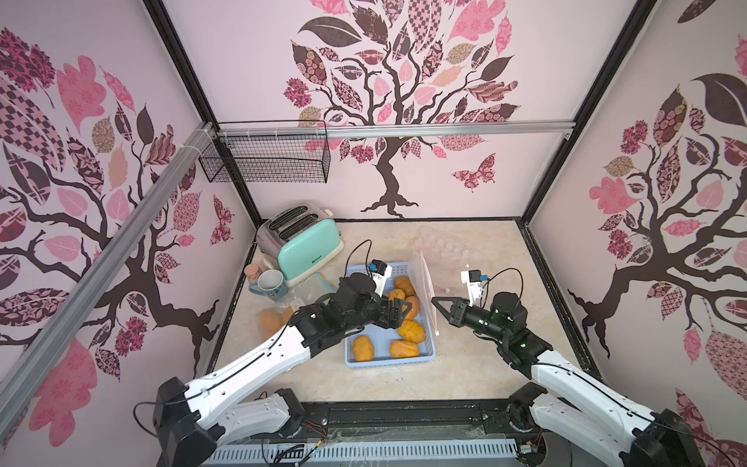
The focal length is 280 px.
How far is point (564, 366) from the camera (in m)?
0.542
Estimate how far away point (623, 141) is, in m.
0.781
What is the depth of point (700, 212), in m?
0.596
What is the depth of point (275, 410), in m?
0.607
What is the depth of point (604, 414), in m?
0.463
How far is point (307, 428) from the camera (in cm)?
73.8
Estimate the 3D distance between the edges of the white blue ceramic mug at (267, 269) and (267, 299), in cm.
9.7
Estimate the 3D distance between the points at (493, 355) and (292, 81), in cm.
102.5
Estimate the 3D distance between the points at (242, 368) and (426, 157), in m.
0.906
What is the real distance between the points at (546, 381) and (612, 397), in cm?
10.5
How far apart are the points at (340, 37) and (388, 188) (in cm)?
53.9
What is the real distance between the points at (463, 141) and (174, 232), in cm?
95.7
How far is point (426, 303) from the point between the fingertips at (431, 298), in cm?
1.8
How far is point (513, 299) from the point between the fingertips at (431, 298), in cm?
21.3
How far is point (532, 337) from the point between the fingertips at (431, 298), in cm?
24.9
